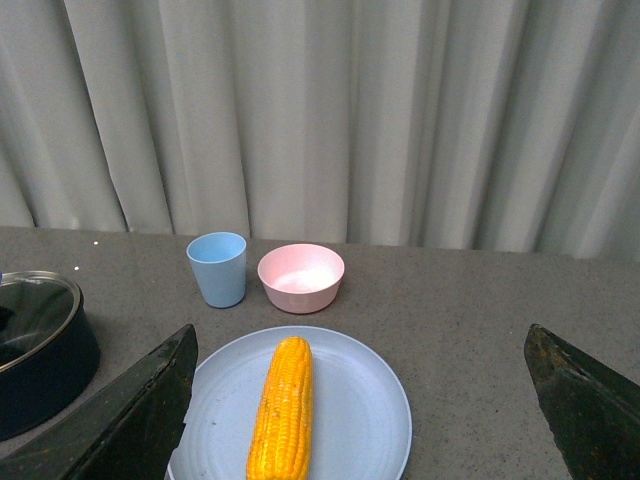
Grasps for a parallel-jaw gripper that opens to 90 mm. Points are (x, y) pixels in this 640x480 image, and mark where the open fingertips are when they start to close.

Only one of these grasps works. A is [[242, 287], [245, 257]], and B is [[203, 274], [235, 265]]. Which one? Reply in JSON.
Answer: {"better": "A", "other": "finger_hits_object"}

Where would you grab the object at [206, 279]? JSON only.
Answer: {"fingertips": [[191, 285], [253, 271]]}

